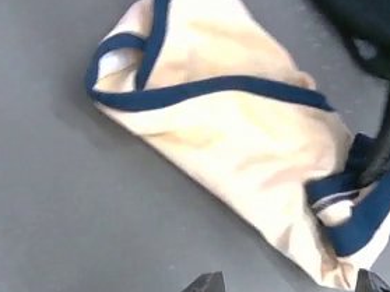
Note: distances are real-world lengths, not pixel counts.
Operator: The spot at pixel (134, 199) to the spot at pixel (266, 63), how far? Use a full sentence.
Robot: From the spot at pixel (134, 199) to the spot at pixel (266, 63) it is 90 mm.
Operator: At what distance from the camera does the spot at pixel (153, 232) appear? Use a full sentence.
Robot: From the viewpoint of this photo, the spot at pixel (153, 232) is 225 mm away.
Operator: What's the distance from my viewpoint to the spot at pixel (134, 199)? Use a full sentence.
Robot: Measured from the camera, the spot at pixel (134, 199) is 228 mm away.
Operator: Out of the spot at pixel (33, 250) and the spot at pixel (266, 63), which is closer in? Use a full sentence.
Robot: Between the spot at pixel (33, 250) and the spot at pixel (266, 63), the one closer to the camera is the spot at pixel (33, 250).
Operator: depth from camera for the spot at pixel (56, 273)
Use a full sentence.
Robot: Seen from the camera, the spot at pixel (56, 273) lies at a depth of 202 mm.
Operator: What distance is the spot at pixel (112, 275) from the camera at? Use a full sentence.
Robot: Along the camera's viewing axis, the spot at pixel (112, 275) is 210 mm out.
Operator: Work out how far the spot at pixel (291, 83) is from the camera's viewpoint. Use a full sentence.
Robot: From the lens, the spot at pixel (291, 83) is about 261 mm away.
Operator: Length of the straight line joining the spot at pixel (112, 275) and the spot at pixel (153, 232)? Use a full sentence.
Robot: The Euclidean distance from the spot at pixel (112, 275) to the spot at pixel (153, 232) measures 25 mm.
